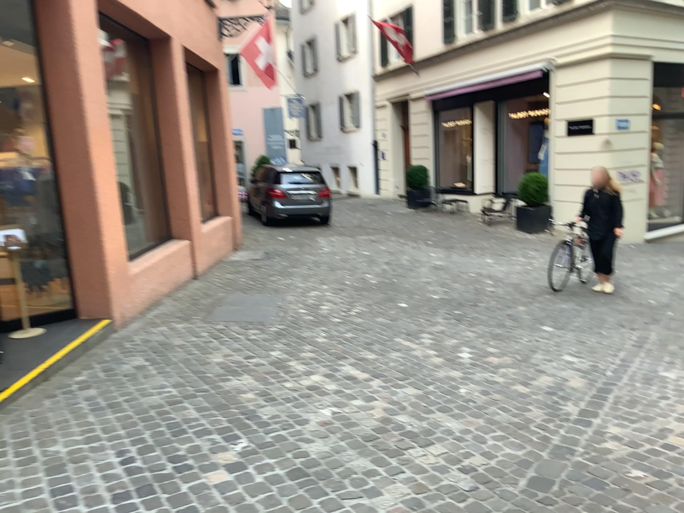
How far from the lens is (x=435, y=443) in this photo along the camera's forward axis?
116 inches

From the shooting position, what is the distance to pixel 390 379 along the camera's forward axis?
12.7ft

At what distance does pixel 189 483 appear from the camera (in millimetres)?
2475

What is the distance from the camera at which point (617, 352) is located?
15.1 ft

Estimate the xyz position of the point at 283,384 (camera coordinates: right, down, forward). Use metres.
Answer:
(-0.35, 0.84, 3.72)

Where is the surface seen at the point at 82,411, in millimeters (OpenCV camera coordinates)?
(-1440, 879, 3213)

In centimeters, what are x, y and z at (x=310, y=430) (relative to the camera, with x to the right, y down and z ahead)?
(-14, 93, 304)

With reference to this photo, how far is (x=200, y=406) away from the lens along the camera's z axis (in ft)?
10.9

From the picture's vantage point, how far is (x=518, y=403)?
3520mm

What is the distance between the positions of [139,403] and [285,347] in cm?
143

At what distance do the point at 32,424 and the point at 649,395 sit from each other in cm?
370

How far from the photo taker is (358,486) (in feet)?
8.15

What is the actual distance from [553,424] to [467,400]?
530 millimetres

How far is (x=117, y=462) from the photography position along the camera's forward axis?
265cm

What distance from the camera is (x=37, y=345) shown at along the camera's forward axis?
418 centimetres
